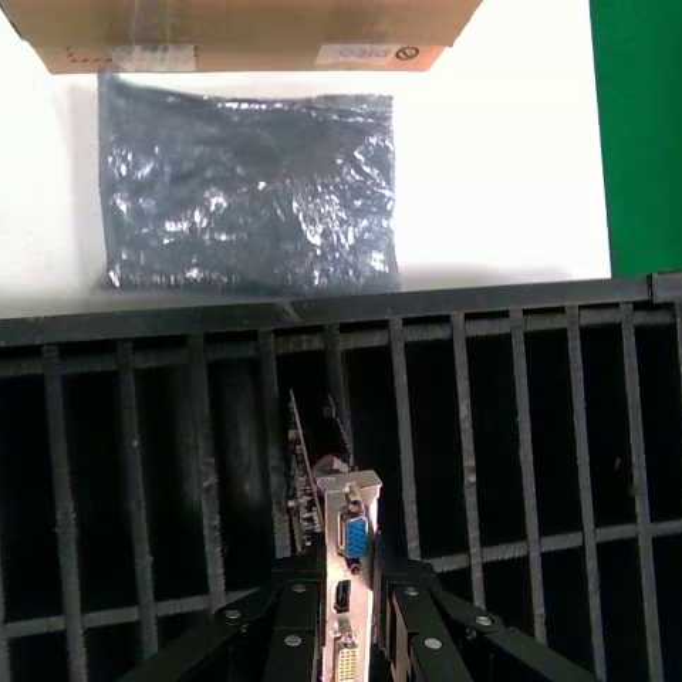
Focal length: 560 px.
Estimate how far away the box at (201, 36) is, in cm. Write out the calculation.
True size ≈ 30.2 cm
Endpoints: (23, 36), (456, 36)
Size in pixels = 456 - 23 = 433 px
Depth = focal length * true size / size in pixels = 560 * 30.2 / 433 = 39.1 cm
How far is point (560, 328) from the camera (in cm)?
35.0
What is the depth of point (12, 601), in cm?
30.0
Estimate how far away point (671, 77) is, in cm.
73.5
